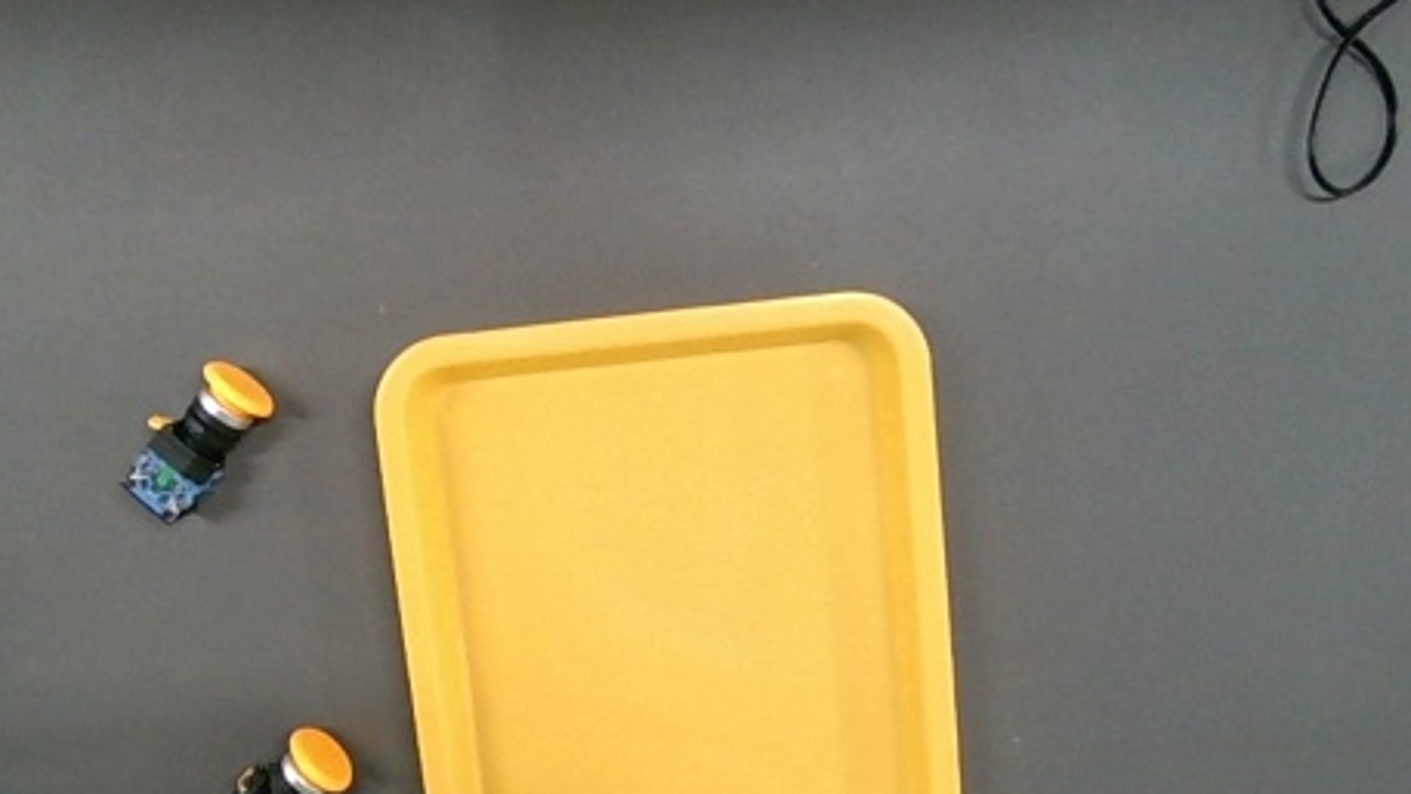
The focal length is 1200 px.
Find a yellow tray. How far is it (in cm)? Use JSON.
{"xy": [674, 631], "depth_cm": 61.3}
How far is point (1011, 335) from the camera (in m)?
0.588
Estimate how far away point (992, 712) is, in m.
0.613
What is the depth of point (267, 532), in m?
0.620
